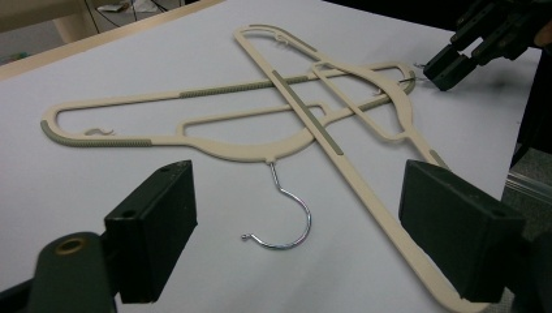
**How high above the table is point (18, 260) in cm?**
0.0

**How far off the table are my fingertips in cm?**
9.6

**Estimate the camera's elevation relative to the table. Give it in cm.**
18.3

